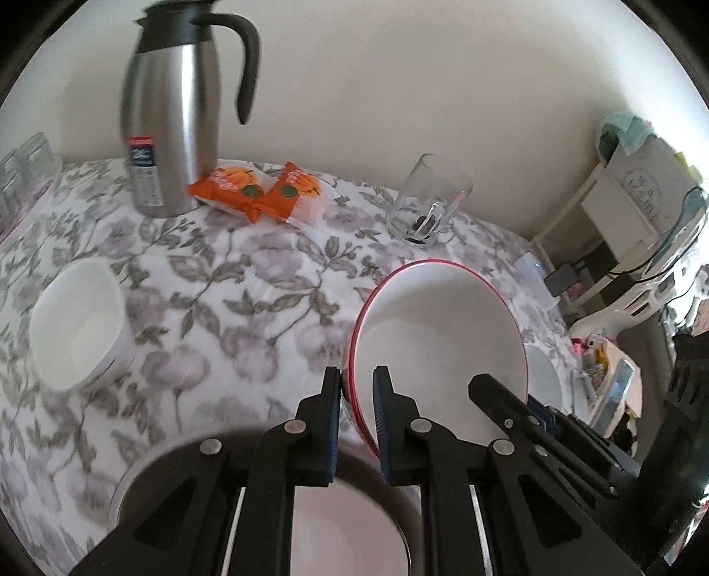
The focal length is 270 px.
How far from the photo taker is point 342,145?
1.282ft

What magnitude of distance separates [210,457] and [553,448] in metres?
0.130

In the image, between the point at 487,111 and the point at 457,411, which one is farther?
the point at 487,111

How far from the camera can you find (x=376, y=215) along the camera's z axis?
1.266 feet

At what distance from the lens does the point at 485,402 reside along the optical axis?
13.4 cm

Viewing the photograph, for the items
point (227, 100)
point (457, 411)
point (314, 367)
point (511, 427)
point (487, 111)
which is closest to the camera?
point (511, 427)

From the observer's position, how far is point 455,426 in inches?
5.89

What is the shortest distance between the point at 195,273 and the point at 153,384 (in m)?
0.122

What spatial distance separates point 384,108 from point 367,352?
1.252ft

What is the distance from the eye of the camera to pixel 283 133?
0.360 m

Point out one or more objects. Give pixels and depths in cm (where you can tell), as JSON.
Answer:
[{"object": "flowered tablecloth", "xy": [231, 284], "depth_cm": 25.8}, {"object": "large plate", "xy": [350, 532], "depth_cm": 13.7}, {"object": "red-rimmed bowl", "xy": [437, 337], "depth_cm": 16.9}, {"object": "small white bowl", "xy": [78, 326]}]

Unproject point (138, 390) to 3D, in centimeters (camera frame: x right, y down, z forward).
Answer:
(-18.9, 7.5, 17.5)

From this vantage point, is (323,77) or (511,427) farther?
(323,77)

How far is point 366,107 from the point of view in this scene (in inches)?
13.27

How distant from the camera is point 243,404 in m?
0.206

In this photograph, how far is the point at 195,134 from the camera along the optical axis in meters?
0.214

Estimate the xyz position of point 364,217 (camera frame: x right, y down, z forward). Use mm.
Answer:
(16, -124, 374)

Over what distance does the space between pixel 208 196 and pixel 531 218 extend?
2.168 feet
